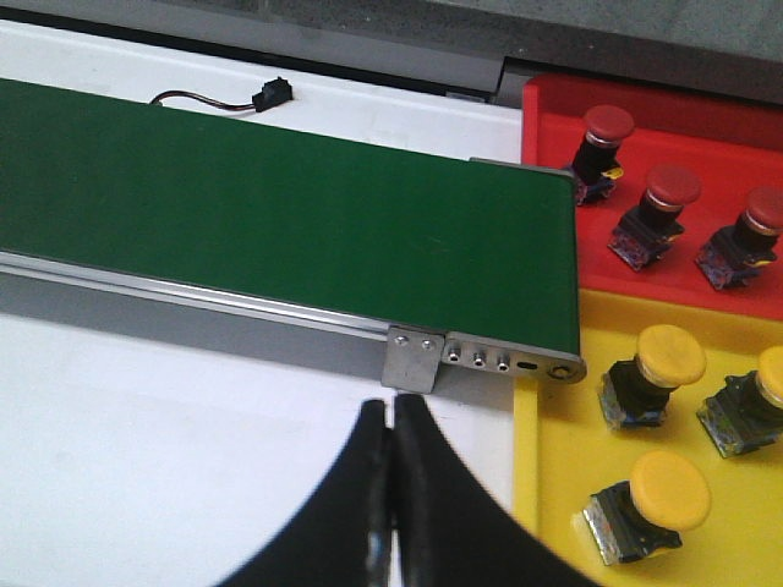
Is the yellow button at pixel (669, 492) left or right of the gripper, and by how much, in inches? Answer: 5.1 inches to the right, roughly.
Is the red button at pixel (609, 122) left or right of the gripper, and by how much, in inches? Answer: 6.4 inches to the right, roughly.
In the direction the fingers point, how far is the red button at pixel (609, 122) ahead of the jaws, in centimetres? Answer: I'd say 37.6 centimetres.
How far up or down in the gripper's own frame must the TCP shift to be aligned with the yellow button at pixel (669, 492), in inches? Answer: You'd move 4.9 inches down.
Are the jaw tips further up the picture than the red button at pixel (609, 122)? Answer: No.
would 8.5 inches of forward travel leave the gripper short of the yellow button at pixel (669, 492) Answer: no
